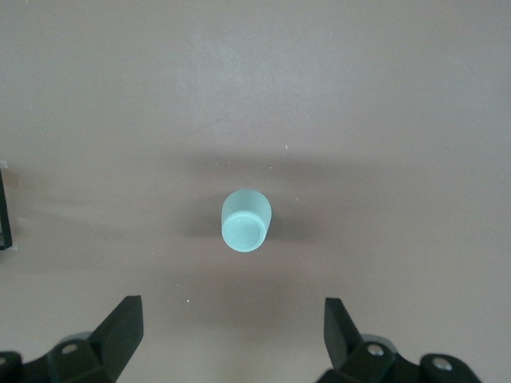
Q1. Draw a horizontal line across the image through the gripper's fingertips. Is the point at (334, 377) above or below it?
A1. below

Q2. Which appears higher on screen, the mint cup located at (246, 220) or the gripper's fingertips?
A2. the mint cup located at (246, 220)

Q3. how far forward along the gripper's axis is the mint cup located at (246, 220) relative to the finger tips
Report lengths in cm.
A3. approximately 22.8 centimeters

